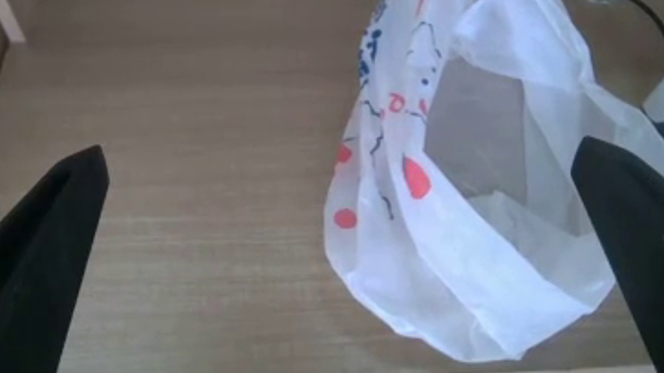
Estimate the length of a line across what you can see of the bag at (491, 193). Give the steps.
Real size: about 25.0 cm
Edges: (376, 8), (571, 322)
Size in the image = sqrt((571 - 376)^2 + (322 - 8)^2) = 370 px
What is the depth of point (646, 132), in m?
0.416
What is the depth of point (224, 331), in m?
0.394
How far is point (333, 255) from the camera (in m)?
0.384
